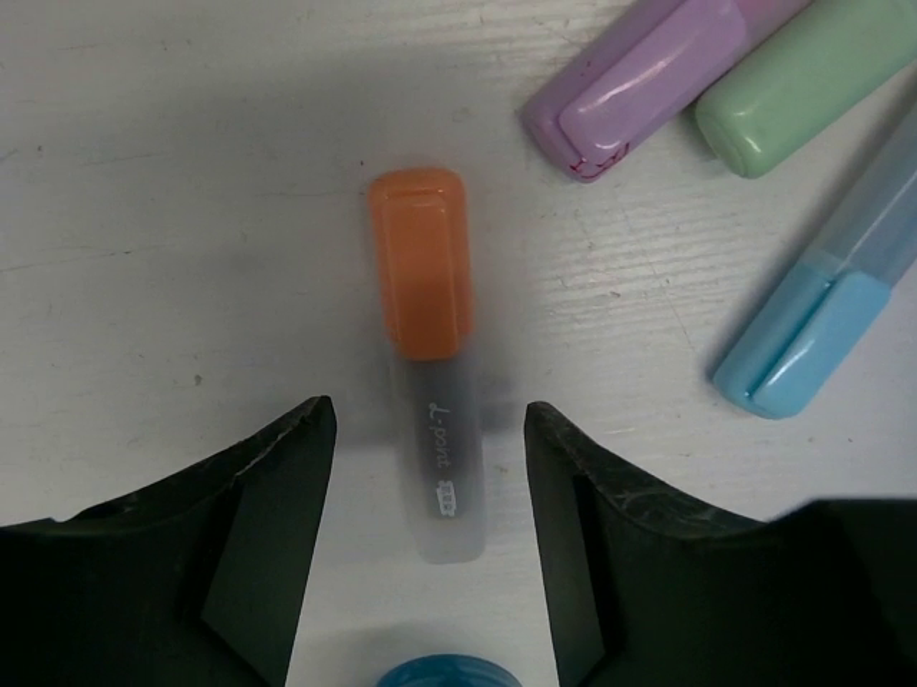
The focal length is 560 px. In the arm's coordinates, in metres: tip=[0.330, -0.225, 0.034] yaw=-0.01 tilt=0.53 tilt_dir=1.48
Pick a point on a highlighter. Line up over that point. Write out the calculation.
Highlighter: pixel (416, 203)
Going straight down, the gripper lands at: (427, 408)
Error right in the picture ≈ -0.002 m
Error up in the picture ≈ 0.054 m
Picture right, in the arm's axes = (cos(yaw), sin(yaw)) = (cos(-0.01), sin(-0.01)) = (1.000, -0.010)
Picture up, in the arm's axes = (-sin(yaw), cos(yaw)) = (0.010, 1.000)
Move = error right × picture right + error up × picture up = -0.002 × (1.000, -0.010) + 0.054 × (0.010, 1.000) = (-0.001, 0.054) m
Goal = tip + move = (0.330, -0.225) + (-0.001, 0.054) = (0.329, -0.171) m
Length of the move = √((-0.001)² + 0.054²) = 0.054 m
Lined up before the move (within 0.02 m)? 0.054 ≥ 0.02, so no
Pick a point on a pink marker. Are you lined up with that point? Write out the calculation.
Pink marker: pixel (656, 57)
Going straight down, the gripper lands at: (427, 408)
Error right in the picture ≈ 0.048 m
Error up in the picture ≈ 0.083 m
Picture right, in the arm's axes = (cos(yaw), sin(yaw)) = (cos(-0.01), sin(-0.01)) = (1.000, -0.010)
Picture up, in the arm's axes = (-sin(yaw), cos(yaw)) = (0.010, 1.000)
Move = error right × picture right + error up × picture up = 0.048 × (1.000, -0.010) + 0.083 × (0.010, 1.000) = (0.049, 0.083) m
Goal = tip + move = (0.330, -0.225) + (0.049, 0.083) = (0.379, -0.142) m
Length of the move = √(0.049² + 0.083²) = 0.096 m
Lined up (within 0.02 m)? 0.096 ≥ 0.02, so no
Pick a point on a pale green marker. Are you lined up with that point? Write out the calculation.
Pale green marker: pixel (841, 49)
Going straight down, the gripper lands at: (427, 408)
Error right in the picture ≈ 0.086 m
Error up in the picture ≈ 0.086 m
Picture right, in the arm's axes = (cos(yaw), sin(yaw)) = (cos(-0.01), sin(-0.01)) = (1.000, -0.010)
Picture up, in the arm's axes = (-sin(yaw), cos(yaw)) = (0.010, 1.000)
Move = error right × picture right + error up × picture up = 0.086 × (1.000, -0.010) + 0.086 × (0.010, 1.000) = (0.087, 0.085) m
Goal = tip + move = (0.330, -0.225) + (0.087, 0.085) = (0.417, -0.140) m
Length of the move = √(0.087² + 0.085²) = 0.122 m
Lined up (within 0.02 m)? 0.122 ≥ 0.02, so no
